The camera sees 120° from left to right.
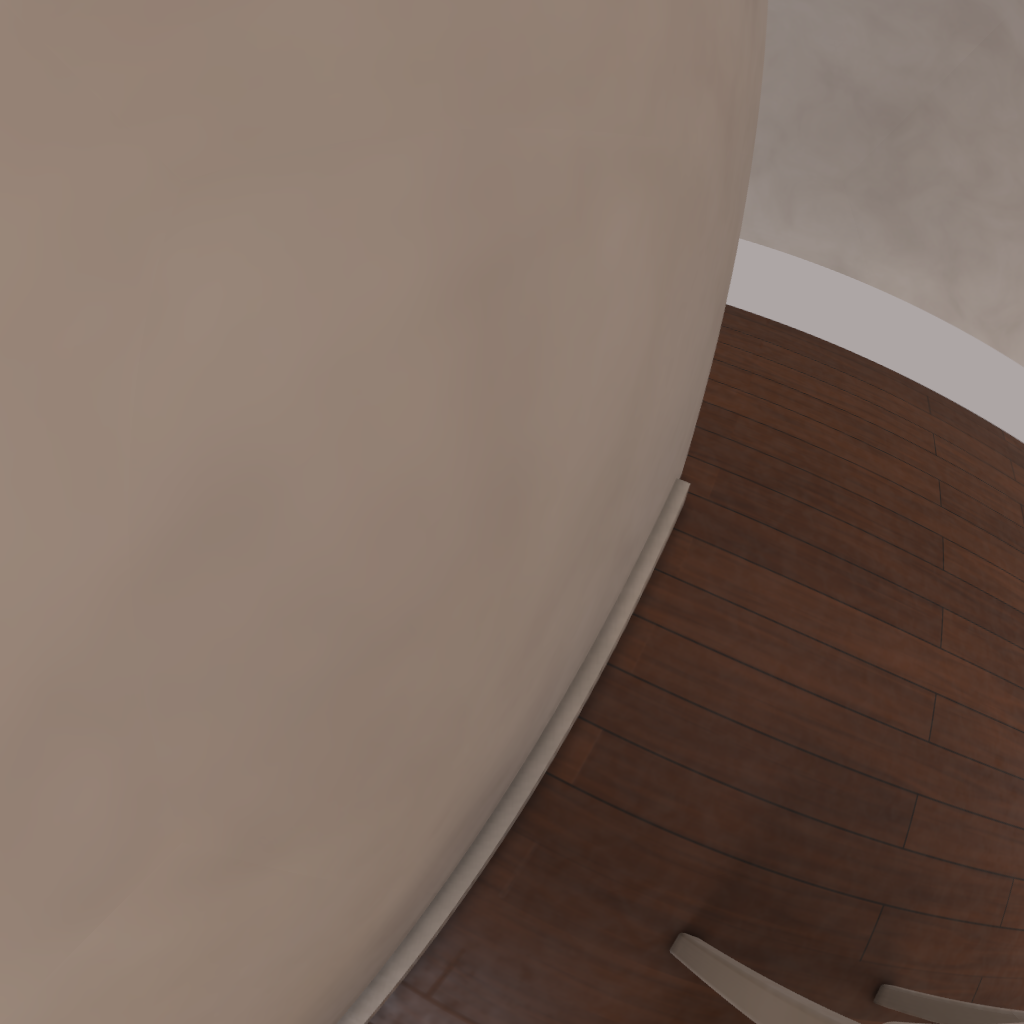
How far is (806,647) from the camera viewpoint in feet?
3.320

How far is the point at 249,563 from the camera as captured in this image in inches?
4.63

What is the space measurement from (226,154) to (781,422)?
173.1cm

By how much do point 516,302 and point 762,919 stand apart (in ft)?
3.753

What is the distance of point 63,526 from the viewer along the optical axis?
66mm

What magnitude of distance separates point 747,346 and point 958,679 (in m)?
1.449

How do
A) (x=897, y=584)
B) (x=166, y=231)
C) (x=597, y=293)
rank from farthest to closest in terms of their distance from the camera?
(x=897, y=584), (x=597, y=293), (x=166, y=231)

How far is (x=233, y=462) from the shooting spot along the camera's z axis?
10.2 centimetres

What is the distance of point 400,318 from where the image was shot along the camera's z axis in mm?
133

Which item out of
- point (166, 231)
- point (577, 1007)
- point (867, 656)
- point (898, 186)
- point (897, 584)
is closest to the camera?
point (166, 231)

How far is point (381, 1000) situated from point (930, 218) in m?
3.776

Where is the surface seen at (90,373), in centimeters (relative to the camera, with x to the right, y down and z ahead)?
(-7.6, -2.5, 6.2)

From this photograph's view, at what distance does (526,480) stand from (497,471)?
0.042 meters

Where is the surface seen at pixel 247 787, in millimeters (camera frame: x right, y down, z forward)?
(-99, 103, 144)

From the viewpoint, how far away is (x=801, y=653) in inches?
39.55

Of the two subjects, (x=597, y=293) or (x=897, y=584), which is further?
(x=897, y=584)

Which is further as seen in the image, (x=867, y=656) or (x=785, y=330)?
(x=785, y=330)

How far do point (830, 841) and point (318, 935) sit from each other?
103.3 centimetres

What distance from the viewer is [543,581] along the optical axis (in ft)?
1.311

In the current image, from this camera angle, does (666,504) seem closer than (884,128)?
Yes

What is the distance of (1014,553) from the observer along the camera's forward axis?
106.9 centimetres

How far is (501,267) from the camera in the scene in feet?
0.546

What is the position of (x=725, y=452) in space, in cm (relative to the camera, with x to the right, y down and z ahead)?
(65.9, -18.4, 140.4)
